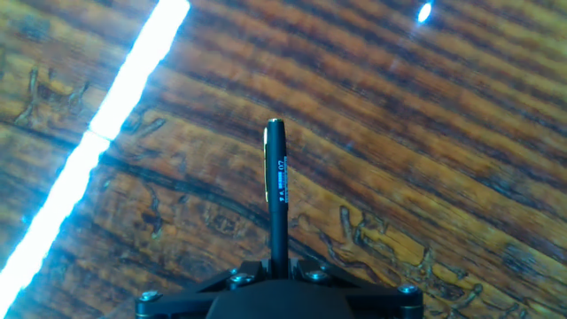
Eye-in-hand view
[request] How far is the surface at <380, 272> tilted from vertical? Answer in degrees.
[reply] 90°.
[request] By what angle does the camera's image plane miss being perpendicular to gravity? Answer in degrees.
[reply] 7°.
